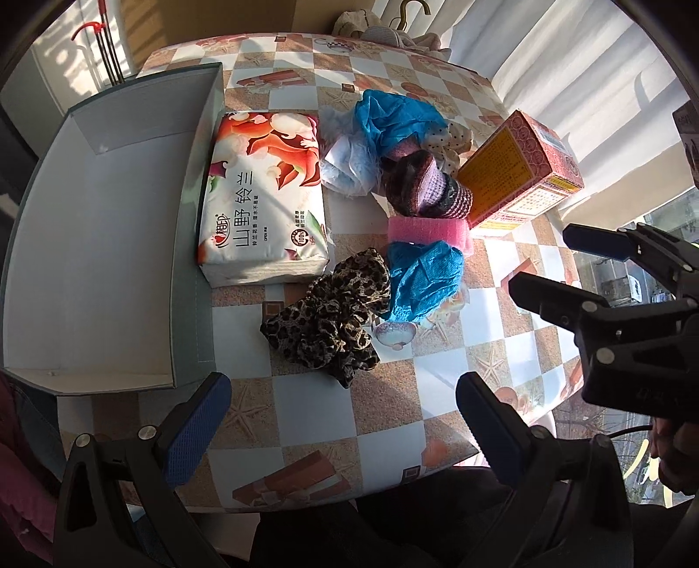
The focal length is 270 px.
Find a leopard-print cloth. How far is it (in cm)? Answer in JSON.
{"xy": [319, 332], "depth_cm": 22.3}
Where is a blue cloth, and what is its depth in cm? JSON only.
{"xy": [387, 117], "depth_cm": 23.5}
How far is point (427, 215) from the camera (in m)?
0.247
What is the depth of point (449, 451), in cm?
25.2
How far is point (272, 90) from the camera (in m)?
0.332
